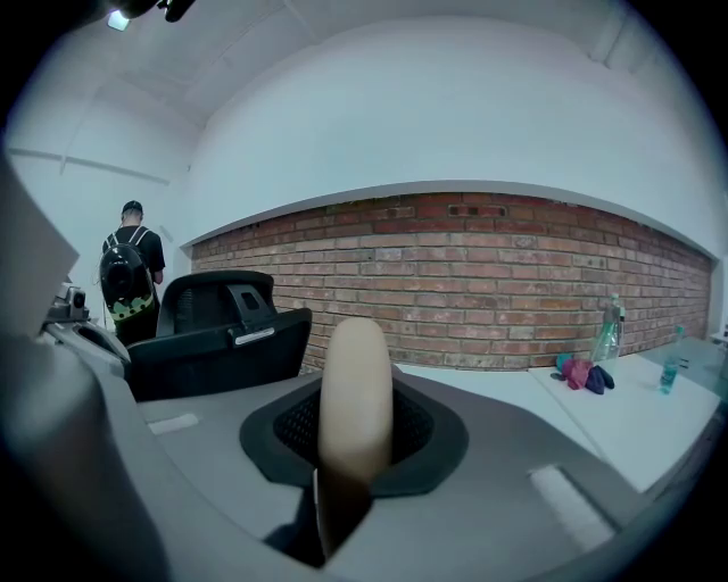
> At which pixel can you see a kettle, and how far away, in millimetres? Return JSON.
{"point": null, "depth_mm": null}
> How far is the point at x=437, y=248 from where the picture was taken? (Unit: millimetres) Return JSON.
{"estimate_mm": 629}
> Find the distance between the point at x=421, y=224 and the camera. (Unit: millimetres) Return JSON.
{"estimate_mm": 648}
